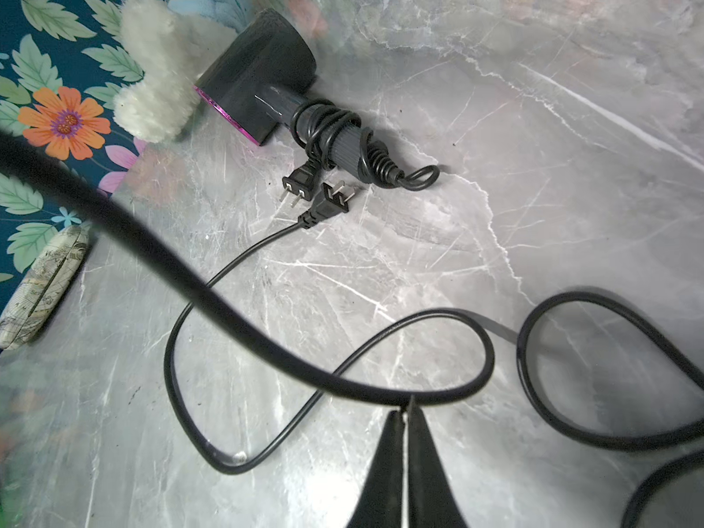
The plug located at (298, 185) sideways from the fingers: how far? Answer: I'd say 89 mm left.
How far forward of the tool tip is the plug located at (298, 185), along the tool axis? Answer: Estimated 200 mm.
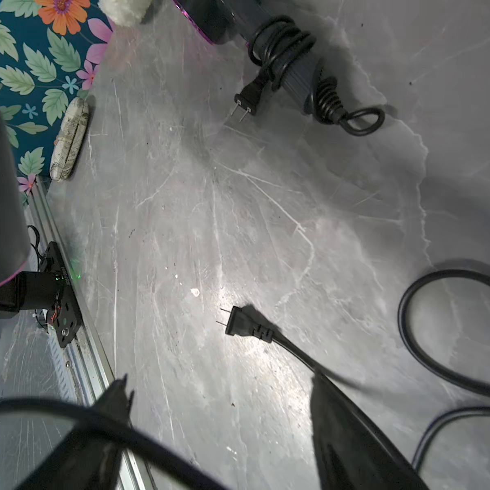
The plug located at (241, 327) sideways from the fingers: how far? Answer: I'd say 31 mm right.
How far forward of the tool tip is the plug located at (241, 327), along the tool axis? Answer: Estimated 147 mm.
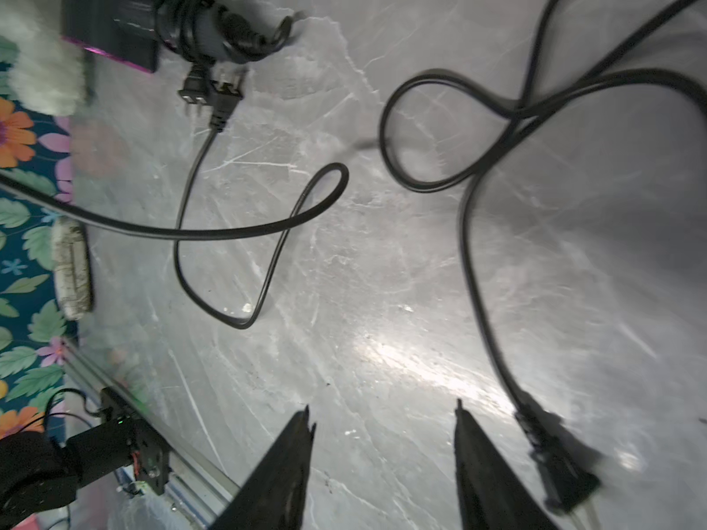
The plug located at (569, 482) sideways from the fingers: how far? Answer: I'd say 99 mm right.
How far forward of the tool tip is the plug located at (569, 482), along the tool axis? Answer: Estimated 26 mm.
